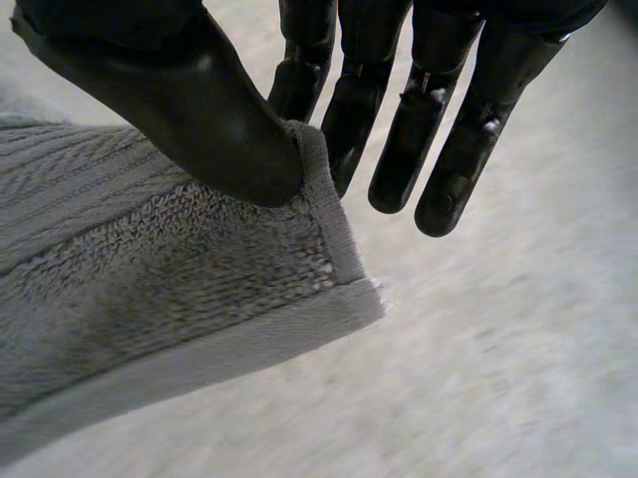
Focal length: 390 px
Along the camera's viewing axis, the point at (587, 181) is 75.2 centimeters out.
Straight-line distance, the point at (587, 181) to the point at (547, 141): 11.0 centimeters.
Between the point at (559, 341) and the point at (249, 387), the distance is 50.0 centimeters.
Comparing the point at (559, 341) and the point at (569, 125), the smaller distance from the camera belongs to the point at (559, 341).
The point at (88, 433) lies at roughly 43.0 centimeters from the camera.
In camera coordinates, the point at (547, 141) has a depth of 75.1 centimeters.
